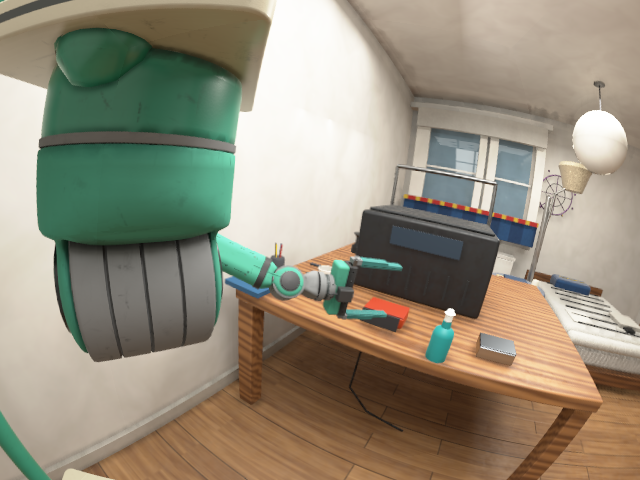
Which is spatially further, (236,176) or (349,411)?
(349,411)

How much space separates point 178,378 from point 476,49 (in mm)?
3586

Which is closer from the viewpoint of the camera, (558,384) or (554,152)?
(558,384)

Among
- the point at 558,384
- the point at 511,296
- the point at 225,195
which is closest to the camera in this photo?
the point at 225,195

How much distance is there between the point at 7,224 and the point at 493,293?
2.435m

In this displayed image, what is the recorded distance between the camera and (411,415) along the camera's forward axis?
148.2 centimetres

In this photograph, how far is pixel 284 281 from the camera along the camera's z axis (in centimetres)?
59.8

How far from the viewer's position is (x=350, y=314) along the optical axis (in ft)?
2.291

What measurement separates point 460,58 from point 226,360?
3.520 metres

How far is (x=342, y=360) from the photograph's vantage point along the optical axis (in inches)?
79.84

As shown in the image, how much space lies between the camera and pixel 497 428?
1297 millimetres

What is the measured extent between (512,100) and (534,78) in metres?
0.922

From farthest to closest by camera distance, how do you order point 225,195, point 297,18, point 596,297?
point 596,297 > point 297,18 > point 225,195

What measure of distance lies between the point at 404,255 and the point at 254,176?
0.886 metres

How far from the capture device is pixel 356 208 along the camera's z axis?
9.369ft

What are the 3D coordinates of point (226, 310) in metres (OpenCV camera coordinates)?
(-0.526, 0.397, 1.504)

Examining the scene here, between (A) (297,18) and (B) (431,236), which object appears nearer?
(B) (431,236)

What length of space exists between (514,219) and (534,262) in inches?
45.37

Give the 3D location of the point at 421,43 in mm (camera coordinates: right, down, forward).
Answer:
(1039, -2012, 2290)

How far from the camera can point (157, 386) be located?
1.124 meters

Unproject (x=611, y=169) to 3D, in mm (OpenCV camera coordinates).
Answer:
(2735, -662, 1586)

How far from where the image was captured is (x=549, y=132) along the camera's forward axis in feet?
9.992

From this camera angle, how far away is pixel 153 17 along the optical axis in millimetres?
74
